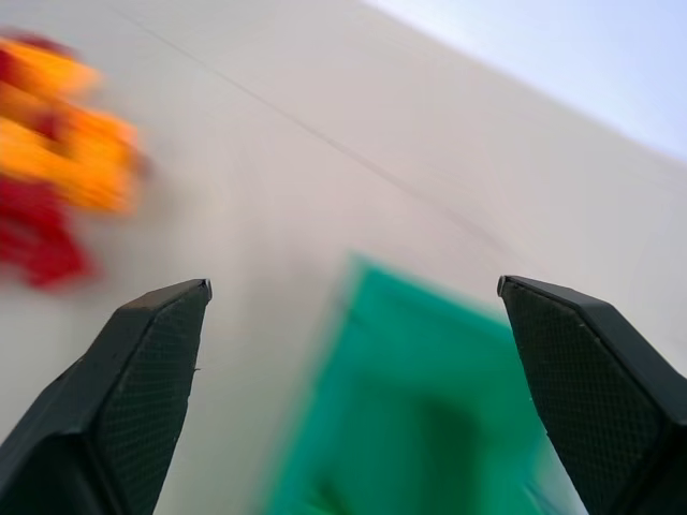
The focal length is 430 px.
**Question:** Work out how far the spot at <162, 321> is from the camera's viewpoint. Round it. Use a full sentence.
**Answer:** The spot at <162, 321> sits 0.07 metres from the camera.

**Question:** Looking at this photo, what's the depth of the spot at <53, 57>? Round it. Use a full sentence.
**Answer:** Measured from the camera, the spot at <53, 57> is 0.32 metres away.

**Question:** I'd like the distance from the camera to the spot at <58, 189>. Round it. Use a full sentence.
**Answer:** As far as I can tell, the spot at <58, 189> is 0.27 metres from the camera.

**Question:** The spot at <27, 240> is how far from the camera? Round it. Use a full sentence.
**Answer:** As far as I can tell, the spot at <27, 240> is 0.24 metres from the camera.

**Question:** If you measured straight from the spot at <27, 240> to the spot at <597, 417> with a ruler, what would you get? Round it. Use a full sentence.
**Answer:** The distance of the spot at <27, 240> from the spot at <597, 417> is about 0.29 metres.

**Question:** Distance, the spot at <53, 57> to the spot at <106, 121>? Round it. Use a full sentence.
**Answer:** The actual distance between the spot at <53, 57> and the spot at <106, 121> is close to 0.09 metres.

